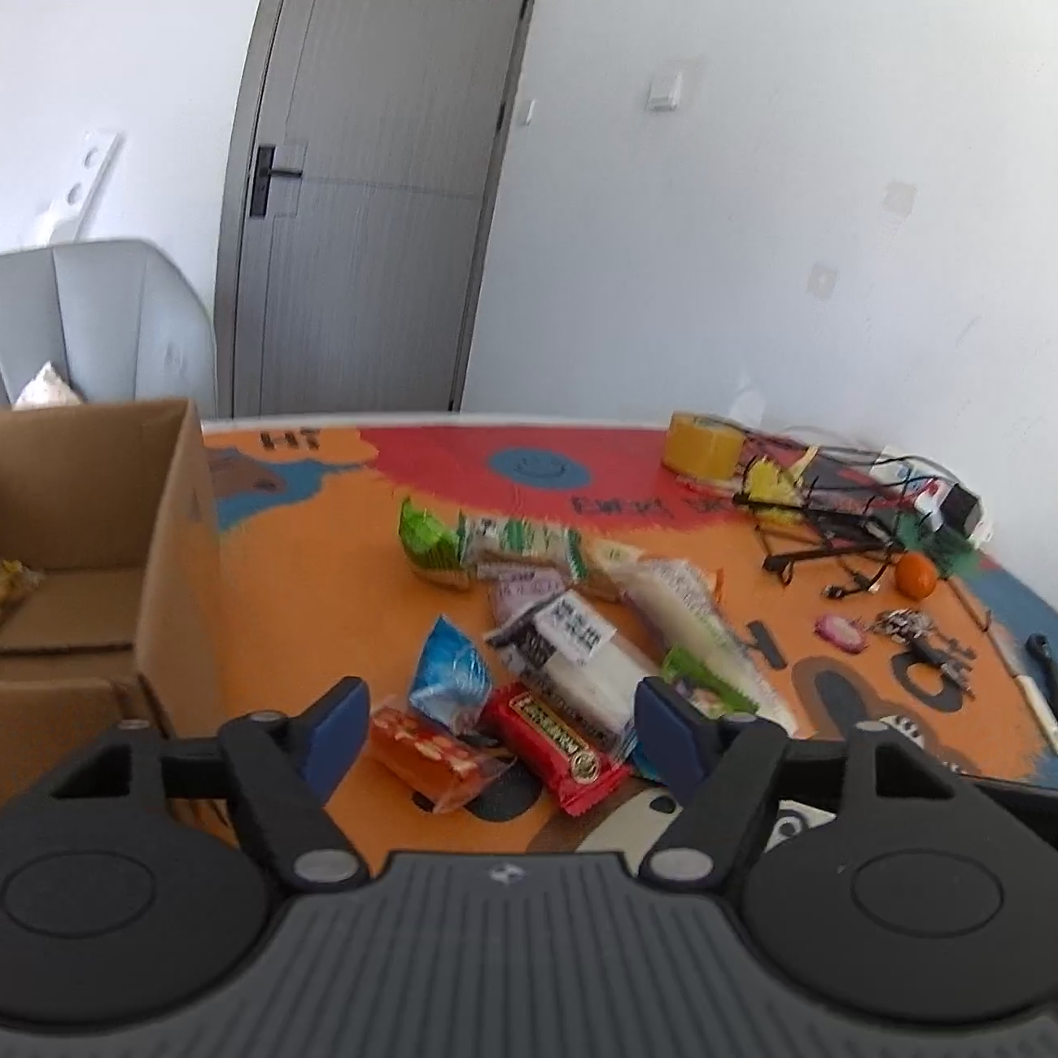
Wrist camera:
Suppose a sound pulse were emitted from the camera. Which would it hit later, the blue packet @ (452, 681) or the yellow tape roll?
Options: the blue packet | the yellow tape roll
the yellow tape roll
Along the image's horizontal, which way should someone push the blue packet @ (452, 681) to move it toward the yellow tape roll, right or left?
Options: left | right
right
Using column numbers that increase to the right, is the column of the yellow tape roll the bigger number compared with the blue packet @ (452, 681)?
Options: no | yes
yes
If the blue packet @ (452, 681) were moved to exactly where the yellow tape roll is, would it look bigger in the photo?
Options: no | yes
no
